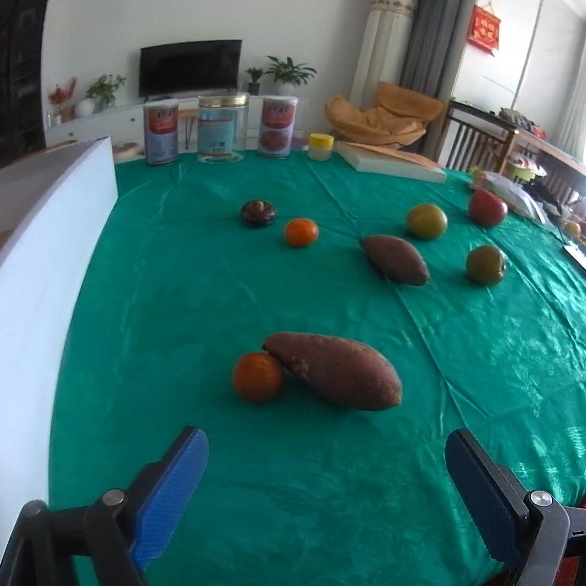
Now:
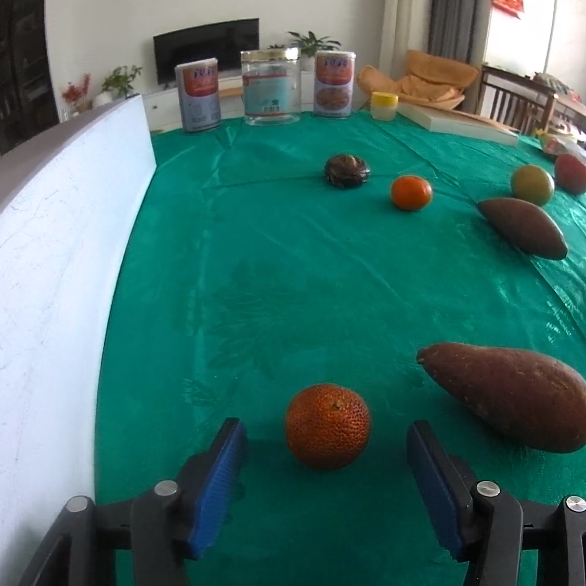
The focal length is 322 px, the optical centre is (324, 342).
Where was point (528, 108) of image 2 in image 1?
[489, 143]
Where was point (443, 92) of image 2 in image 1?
[405, 125]
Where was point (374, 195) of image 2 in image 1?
[275, 234]
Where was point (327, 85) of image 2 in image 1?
[270, 128]
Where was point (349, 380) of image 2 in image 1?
[212, 365]
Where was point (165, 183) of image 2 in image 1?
[122, 215]
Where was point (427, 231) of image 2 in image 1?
[305, 264]
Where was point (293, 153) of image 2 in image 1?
[225, 194]
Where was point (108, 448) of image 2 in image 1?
[63, 398]
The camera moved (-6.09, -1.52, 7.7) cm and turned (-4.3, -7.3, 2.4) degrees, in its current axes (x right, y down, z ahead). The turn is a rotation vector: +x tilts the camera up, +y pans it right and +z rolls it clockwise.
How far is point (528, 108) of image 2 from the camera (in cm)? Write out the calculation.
In image 1: (489, 143)
Lens distortion: too large to triangulate
Estimated depth ≈ 136.6 cm
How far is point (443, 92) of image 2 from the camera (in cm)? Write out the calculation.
In image 1: (405, 125)
Lens distortion: too large to triangulate
Estimated depth ≈ 137.3 cm
